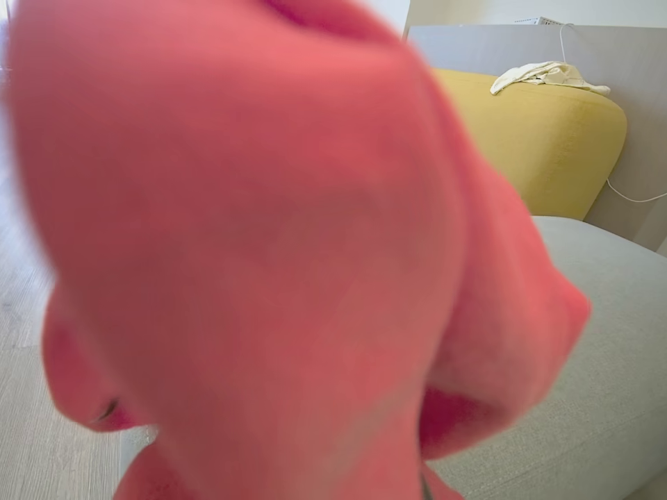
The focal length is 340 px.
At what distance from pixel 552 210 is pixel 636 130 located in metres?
0.337

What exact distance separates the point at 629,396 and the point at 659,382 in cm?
6.0

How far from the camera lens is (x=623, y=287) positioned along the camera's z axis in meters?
0.505

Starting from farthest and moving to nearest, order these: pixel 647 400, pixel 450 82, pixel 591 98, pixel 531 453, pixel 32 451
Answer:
pixel 450 82
pixel 591 98
pixel 32 451
pixel 647 400
pixel 531 453

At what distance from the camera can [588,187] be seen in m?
1.016

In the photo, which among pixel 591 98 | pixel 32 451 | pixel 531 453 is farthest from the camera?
pixel 591 98

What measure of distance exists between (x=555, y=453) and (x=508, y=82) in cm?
108.5

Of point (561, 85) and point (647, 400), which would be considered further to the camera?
point (561, 85)

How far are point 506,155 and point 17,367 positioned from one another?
1.293 metres

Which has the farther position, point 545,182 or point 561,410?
point 545,182

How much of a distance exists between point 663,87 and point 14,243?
1922 mm

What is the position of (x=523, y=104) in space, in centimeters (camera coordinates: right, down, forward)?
(54.4, -41.7, 99.4)

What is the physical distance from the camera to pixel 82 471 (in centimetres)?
50.0

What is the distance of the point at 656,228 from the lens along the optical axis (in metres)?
1.028

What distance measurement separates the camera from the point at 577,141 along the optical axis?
0.930 m

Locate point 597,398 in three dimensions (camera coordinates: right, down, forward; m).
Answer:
(0.243, 0.138, 0.319)

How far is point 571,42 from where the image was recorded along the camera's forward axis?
3.726ft

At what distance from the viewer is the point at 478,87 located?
112.6cm

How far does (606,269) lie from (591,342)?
0.792ft

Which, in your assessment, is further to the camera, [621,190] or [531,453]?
[621,190]

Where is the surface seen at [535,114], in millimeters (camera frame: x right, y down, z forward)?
(562, -378, 967)

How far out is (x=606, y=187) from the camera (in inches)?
42.19

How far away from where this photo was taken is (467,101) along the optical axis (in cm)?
114.3
